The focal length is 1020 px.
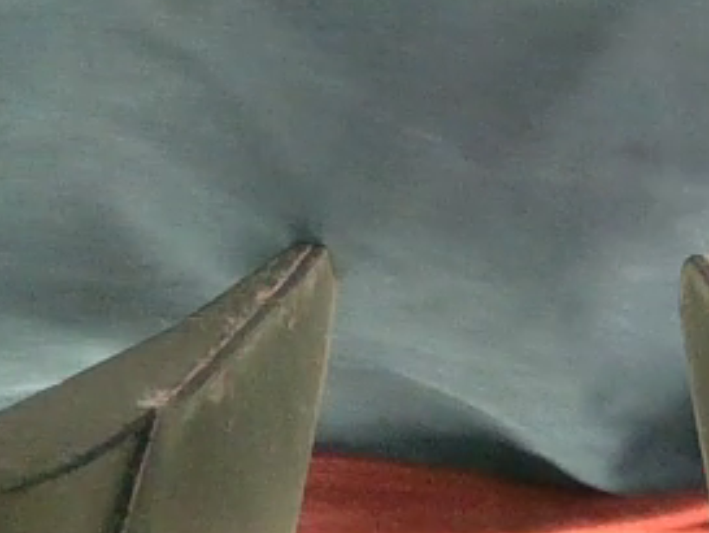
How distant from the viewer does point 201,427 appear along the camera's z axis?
0.096 m

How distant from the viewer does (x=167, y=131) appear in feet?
0.472

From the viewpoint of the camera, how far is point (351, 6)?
0.135 meters

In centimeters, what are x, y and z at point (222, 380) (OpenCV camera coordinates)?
(-1.2, 1.1, 10.1)

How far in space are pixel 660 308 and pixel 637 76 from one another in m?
0.046

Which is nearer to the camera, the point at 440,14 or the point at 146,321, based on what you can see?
the point at 440,14

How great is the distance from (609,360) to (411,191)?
5.1 centimetres

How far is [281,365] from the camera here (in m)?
0.124

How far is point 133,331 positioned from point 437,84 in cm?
5.9

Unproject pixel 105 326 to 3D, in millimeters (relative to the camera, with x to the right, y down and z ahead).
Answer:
(-36, 8, 159)

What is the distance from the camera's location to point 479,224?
15.6 centimetres

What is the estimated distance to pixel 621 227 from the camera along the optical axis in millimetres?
159

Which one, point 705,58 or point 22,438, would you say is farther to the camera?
point 705,58

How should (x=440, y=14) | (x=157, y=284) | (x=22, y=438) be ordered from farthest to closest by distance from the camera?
(x=157, y=284)
(x=440, y=14)
(x=22, y=438)

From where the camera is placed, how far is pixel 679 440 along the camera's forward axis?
0.184 m

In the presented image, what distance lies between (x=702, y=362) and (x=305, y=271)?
5.4cm

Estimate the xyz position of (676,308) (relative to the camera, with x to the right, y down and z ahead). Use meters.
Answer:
(0.055, 0.007, 0.170)

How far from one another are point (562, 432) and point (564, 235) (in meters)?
0.043

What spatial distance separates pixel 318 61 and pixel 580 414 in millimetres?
83

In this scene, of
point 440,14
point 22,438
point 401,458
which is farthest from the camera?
point 401,458

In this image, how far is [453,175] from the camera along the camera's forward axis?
5.94 inches

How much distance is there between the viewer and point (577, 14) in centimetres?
13.6
